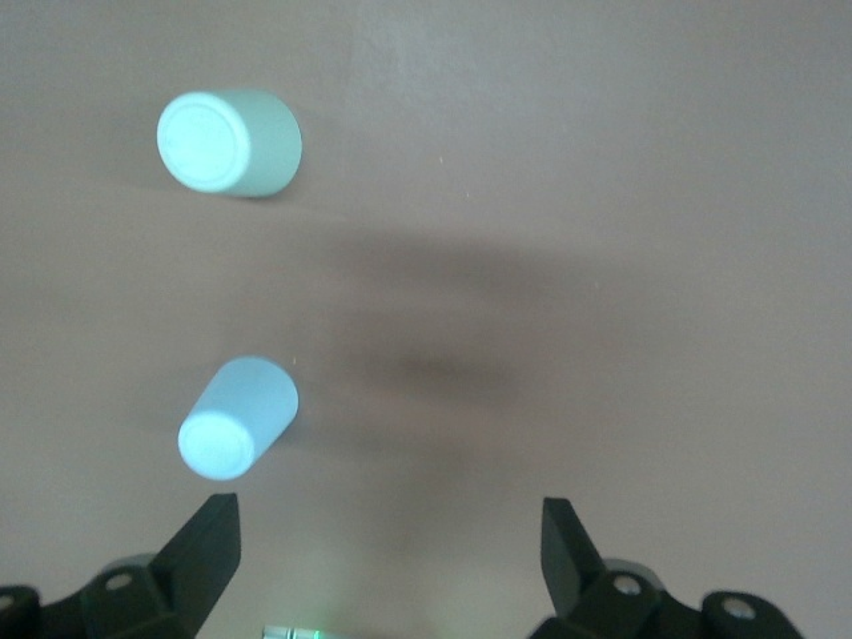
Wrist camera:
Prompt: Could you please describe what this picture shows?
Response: Two pale bluish, cup-like objects rest on a plain greyish-brown surface, with two dark gripper fingers and a sliver of something shiny at the bottom edge.

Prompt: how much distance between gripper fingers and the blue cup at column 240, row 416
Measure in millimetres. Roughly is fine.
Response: Approximately 246 millimetres

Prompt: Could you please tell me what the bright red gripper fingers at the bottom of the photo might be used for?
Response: The gripper fingers are actually black, not red, and they're likely used for grasping objects.

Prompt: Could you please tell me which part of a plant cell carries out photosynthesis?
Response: The chloroplast.

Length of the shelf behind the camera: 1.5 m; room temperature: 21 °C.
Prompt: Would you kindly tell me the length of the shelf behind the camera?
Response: The shelf behind the camera is 1.5 m long.

